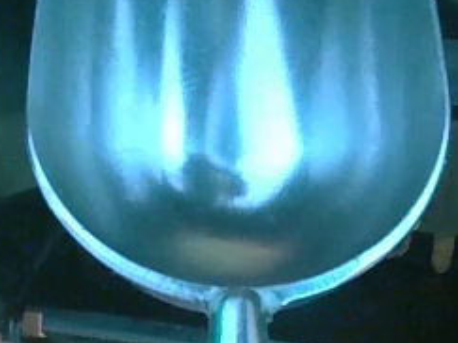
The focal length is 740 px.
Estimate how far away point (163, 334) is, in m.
0.132
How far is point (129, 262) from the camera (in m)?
0.089
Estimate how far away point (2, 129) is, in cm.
11.6
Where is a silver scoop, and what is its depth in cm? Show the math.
Position in the image: (240, 93)
Edges: (34, 165), (417, 218)
Span in pixels = √((417 - 34)² + (218 - 165)²) = 387 px
Physical span ≈ 4.9 cm
Depth = focal length × physical span / span in pixels = 740 × 4.9 / 387 = 9.4 cm
